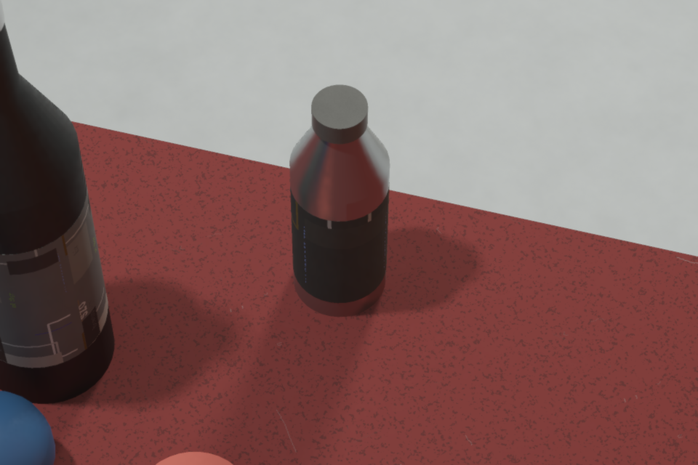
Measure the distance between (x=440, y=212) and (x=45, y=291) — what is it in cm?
27.6

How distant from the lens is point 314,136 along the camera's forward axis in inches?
39.99

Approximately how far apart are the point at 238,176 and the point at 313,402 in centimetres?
16.8

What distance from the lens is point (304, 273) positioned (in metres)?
1.10

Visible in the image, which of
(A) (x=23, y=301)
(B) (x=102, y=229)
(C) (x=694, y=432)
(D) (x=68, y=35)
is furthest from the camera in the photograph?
(D) (x=68, y=35)

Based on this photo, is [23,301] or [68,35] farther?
[68,35]

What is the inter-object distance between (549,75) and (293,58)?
0.29 m

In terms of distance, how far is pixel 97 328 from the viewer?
1.06 m

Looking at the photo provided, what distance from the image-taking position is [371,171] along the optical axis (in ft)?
3.36

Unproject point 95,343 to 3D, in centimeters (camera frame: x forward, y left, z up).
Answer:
(106.5, 14.2, -6.2)

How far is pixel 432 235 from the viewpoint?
3.783 ft

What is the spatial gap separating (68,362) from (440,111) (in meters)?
1.09

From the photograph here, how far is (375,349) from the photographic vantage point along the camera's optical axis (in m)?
1.11

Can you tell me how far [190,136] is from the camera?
207.2 cm

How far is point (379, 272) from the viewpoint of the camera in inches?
43.42

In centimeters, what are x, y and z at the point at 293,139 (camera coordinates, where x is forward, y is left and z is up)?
(207.1, 6.0, 10.2)

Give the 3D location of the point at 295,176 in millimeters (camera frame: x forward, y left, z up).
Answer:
(1034, 29, 31)

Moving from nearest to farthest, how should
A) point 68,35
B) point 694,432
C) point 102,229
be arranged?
1. point 694,432
2. point 102,229
3. point 68,35

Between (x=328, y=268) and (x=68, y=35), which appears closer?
(x=328, y=268)

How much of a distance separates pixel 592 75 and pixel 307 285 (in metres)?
1.08

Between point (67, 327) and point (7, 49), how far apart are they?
0.20 metres

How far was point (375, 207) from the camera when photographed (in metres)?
1.04
